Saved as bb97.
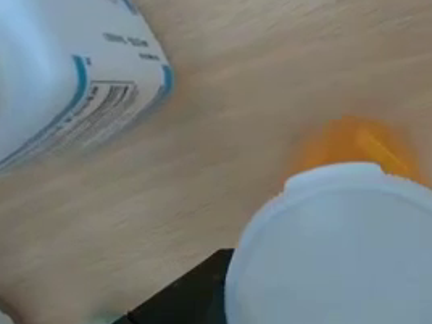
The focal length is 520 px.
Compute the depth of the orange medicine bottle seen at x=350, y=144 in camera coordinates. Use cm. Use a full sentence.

The camera depth at the orange medicine bottle seen at x=350, y=144 is 14.0 cm.

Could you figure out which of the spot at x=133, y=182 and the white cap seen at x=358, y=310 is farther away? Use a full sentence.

Seen from the camera, of the spot at x=133, y=182 and the white cap seen at x=358, y=310 the further one is the spot at x=133, y=182.

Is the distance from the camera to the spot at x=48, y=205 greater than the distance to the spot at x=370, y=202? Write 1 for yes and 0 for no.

1

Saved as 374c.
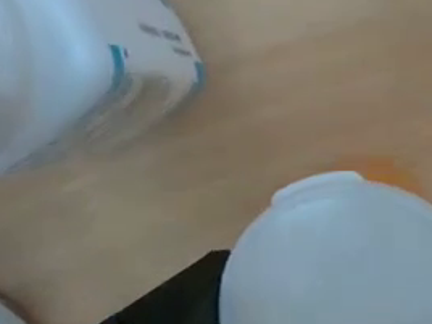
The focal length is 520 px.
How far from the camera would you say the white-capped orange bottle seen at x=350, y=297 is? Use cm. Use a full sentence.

The photo places the white-capped orange bottle seen at x=350, y=297 at a depth of 7.8 cm.

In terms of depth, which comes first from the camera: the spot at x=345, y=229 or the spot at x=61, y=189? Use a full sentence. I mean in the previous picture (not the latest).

Out of the spot at x=345, y=229 and the spot at x=61, y=189, closest to the camera is the spot at x=345, y=229.

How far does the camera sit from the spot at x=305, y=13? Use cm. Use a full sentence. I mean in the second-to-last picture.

The distance between the lens and the spot at x=305, y=13 is 14.9 cm.

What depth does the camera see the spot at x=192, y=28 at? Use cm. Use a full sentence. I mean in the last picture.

Seen from the camera, the spot at x=192, y=28 lies at a depth of 15.4 cm.

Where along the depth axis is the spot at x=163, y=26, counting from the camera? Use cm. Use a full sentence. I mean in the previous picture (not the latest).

The range from the camera to the spot at x=163, y=26 is 16.1 cm.

